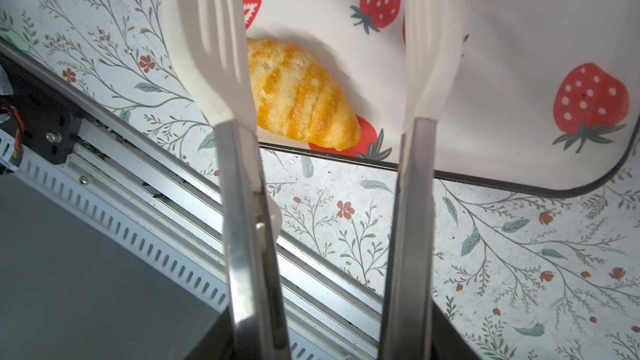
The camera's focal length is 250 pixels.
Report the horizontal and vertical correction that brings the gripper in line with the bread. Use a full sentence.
You point straight at the bread after moving 1.9 cm left and 2.5 cm up.
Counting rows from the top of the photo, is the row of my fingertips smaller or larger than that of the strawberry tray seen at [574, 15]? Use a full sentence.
The row number is larger for the fingertips.
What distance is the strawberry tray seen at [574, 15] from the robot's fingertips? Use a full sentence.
The straight-line distance between the gripper tips and the strawberry tray is 24.7 cm.
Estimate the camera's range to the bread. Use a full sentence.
In camera coordinates, the bread has a depth of 18.3 cm.
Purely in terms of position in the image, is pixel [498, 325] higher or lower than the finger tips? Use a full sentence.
In the image, pixel [498, 325] appears lower than the finger tips.
